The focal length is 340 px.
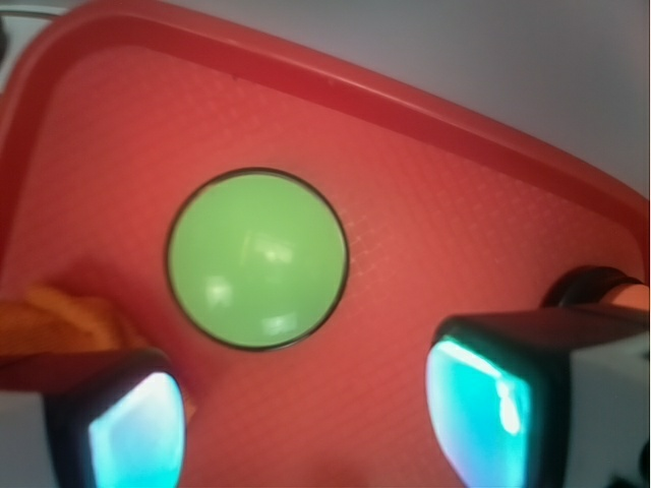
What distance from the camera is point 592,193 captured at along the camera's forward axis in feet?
0.609

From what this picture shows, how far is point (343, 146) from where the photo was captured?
6.88 inches

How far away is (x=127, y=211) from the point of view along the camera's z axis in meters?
0.162

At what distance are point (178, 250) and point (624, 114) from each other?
289 mm

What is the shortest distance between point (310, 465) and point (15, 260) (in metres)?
0.184

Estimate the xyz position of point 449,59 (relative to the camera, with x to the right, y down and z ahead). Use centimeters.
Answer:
(8.0, -10.8, 18.5)

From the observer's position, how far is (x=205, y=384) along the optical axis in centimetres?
16.7

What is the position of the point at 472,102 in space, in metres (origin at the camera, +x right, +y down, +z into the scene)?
(0.094, -0.084, 0.187)

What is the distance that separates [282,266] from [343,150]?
0.075 metres

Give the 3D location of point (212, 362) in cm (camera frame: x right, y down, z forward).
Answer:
(-4.9, 5.7, 16.8)

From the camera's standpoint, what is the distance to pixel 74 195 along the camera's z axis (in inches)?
6.24

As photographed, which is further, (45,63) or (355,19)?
(355,19)

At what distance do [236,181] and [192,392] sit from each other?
109 millimetres

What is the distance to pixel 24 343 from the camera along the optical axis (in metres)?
0.131

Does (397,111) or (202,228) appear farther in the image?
(397,111)

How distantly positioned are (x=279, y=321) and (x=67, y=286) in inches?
4.29

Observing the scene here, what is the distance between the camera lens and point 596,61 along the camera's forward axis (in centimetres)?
19.9

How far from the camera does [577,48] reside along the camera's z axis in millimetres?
197

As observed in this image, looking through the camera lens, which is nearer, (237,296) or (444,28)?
(237,296)

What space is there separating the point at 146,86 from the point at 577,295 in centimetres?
25.5

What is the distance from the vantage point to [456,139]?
17.6 cm
